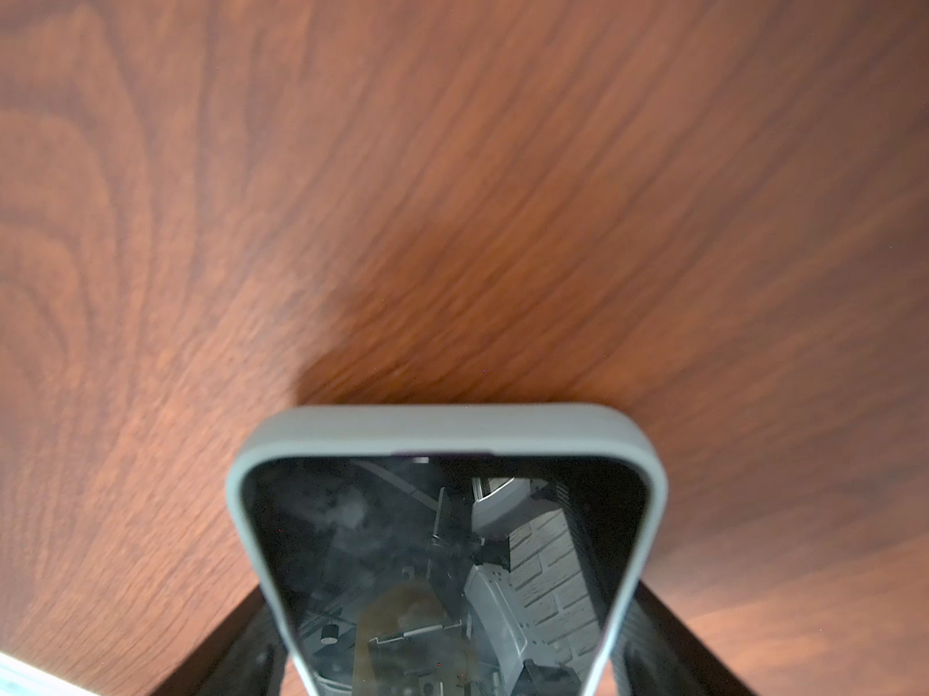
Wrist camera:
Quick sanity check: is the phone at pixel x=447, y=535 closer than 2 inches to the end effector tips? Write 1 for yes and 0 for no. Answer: 1
